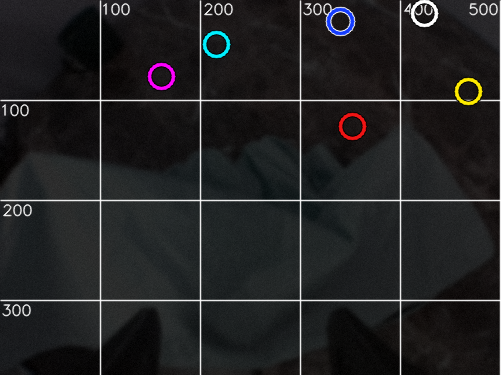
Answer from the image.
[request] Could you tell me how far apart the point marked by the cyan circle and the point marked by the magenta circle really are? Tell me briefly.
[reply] I get 84 mm.
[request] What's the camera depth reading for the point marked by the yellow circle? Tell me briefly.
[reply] Roughly 212 mm.
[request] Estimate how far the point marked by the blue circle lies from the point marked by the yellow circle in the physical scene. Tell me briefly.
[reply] 178 mm
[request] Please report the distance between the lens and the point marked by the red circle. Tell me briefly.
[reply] The camera is 238 mm from the point marked by the red circle.
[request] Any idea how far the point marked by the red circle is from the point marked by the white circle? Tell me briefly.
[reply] Around 234 mm.
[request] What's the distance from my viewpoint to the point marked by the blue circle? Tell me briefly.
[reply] About 282 mm from the camera.
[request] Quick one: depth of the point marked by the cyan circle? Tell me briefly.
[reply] 321 mm.
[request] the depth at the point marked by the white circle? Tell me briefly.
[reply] 256 mm.
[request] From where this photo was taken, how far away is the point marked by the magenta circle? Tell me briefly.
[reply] The depth is 328 mm.
